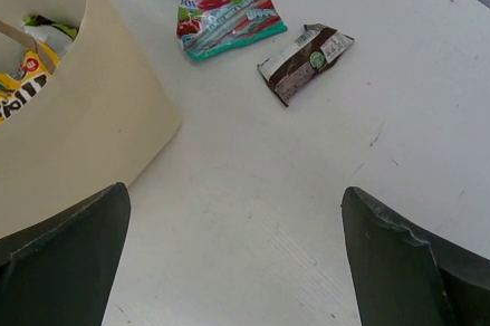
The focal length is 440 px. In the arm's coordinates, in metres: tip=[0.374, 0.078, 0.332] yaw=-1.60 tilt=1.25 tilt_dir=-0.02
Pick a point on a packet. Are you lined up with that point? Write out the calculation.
Packet: at (227, 12)
Going straight down, the gripper lands at: (253, 275)
Offset right in the picture: about -0.033 m
Offset up in the picture: about 0.291 m
Picture right, in the arm's axes = (cos(yaw), sin(yaw)) = (cos(-1.60), sin(-1.60)) = (-0.029, -1.000)
Picture up, in the arm's axes = (-sin(yaw), cos(yaw)) = (1.000, -0.029)
Move = offset right * picture right + offset up * picture up = -0.033 * (-0.029, -1.000) + 0.291 * (1.000, -0.029) = (0.292, 0.025) m
Goal = tip + move = (0.374, 0.078) + (0.292, 0.025) = (0.666, 0.103) m
Distance to move = sqrt(0.292^2 + 0.025^2) = 0.293 m
Lined up (within 0.02 m)? 0.293 >= 0.02, so no
